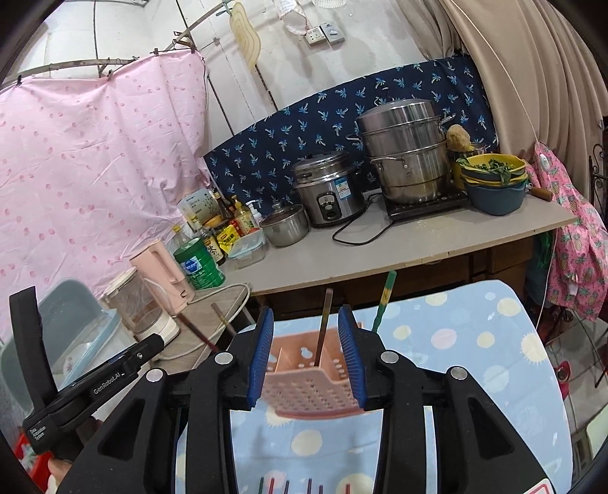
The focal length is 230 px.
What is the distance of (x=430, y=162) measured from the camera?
1.944 ft

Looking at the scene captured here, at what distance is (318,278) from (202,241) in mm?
441

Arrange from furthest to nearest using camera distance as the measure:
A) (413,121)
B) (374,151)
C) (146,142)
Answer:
1. (146,142)
2. (374,151)
3. (413,121)

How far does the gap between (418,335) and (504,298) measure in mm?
200

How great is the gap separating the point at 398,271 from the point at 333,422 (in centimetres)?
46.2

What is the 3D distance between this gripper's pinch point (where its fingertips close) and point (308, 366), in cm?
24.6

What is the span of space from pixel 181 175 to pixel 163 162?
12.7 centimetres

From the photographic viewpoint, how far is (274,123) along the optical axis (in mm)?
964

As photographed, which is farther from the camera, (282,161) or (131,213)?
(282,161)

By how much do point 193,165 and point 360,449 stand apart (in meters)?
1.25

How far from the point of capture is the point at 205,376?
0.07 metres

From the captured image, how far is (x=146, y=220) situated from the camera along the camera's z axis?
76.7 cm

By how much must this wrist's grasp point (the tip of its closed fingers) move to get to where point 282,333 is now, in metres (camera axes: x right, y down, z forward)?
(-0.056, 0.149, 0.408)

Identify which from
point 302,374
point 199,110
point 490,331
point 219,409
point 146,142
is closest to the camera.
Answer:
point 219,409

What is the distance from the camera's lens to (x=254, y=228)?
1.05m

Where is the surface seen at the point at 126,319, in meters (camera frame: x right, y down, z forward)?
(-0.564, 0.201, 0.562)

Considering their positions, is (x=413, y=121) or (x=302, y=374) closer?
(x=302, y=374)

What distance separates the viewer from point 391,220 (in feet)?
2.46

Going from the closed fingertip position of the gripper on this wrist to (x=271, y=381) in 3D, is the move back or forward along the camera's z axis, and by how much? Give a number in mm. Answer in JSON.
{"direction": "forward", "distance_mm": 142}

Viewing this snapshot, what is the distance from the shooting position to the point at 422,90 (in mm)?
736

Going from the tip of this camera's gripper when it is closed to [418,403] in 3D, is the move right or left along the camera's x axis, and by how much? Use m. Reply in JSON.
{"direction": "right", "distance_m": 0.032}

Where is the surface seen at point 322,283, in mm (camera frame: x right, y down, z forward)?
(42, 73, 614)

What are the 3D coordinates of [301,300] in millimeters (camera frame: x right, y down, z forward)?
(-15, 143, 745)

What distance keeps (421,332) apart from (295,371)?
0.845 ft

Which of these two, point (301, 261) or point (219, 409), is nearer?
point (219, 409)

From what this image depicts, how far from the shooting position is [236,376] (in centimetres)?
7.1

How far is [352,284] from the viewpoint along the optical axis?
2.279ft
